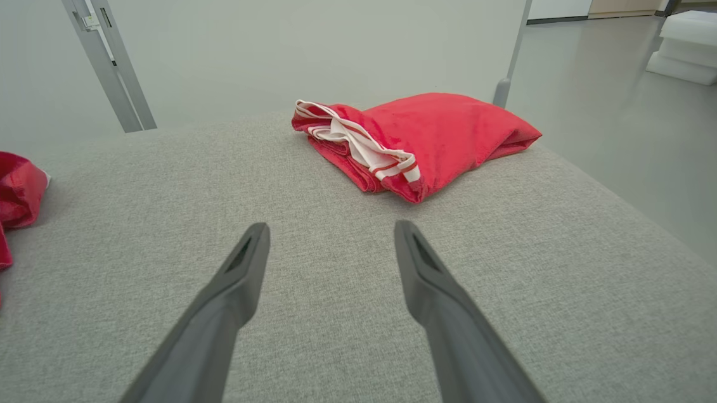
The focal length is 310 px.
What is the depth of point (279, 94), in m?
0.771
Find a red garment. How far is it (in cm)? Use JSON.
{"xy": [465, 132], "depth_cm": 29.9}
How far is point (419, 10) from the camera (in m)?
0.726
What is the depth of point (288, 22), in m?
0.683
